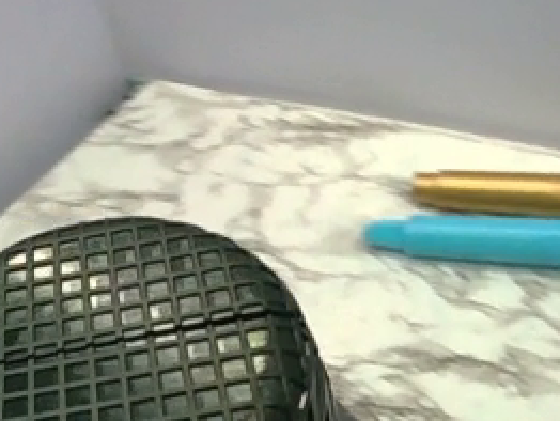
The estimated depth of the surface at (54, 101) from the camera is 92.9cm.
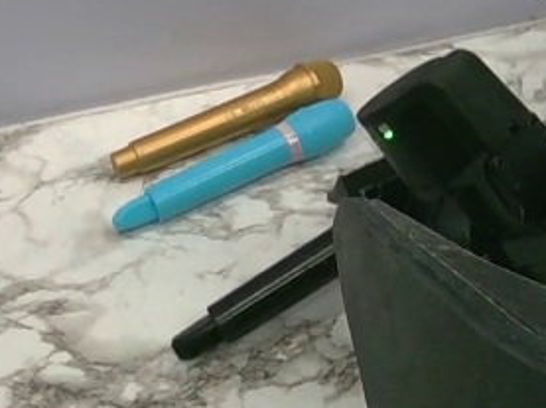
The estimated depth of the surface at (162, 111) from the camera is 76.1cm.
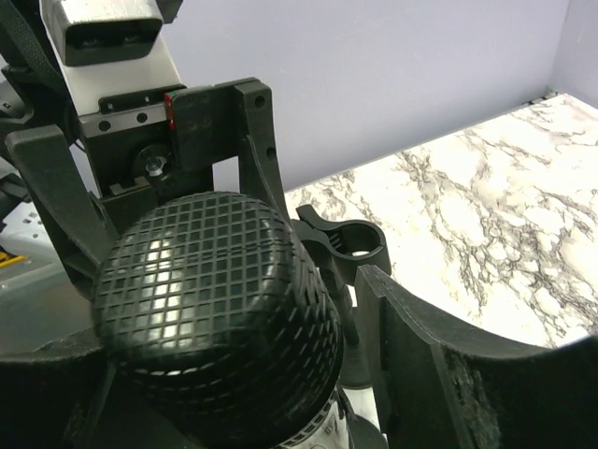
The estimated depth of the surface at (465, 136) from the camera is 72.1cm.
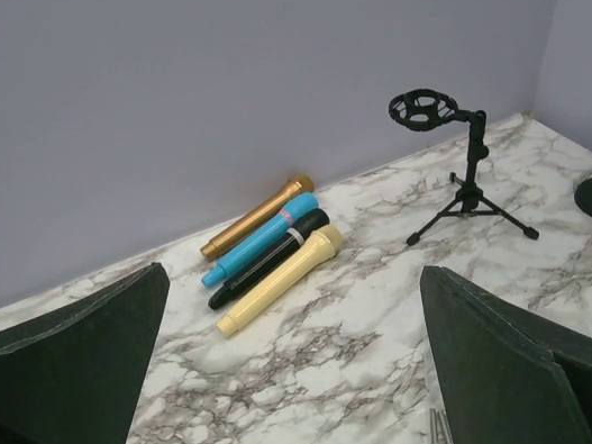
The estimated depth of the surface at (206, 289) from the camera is 68.7cm.
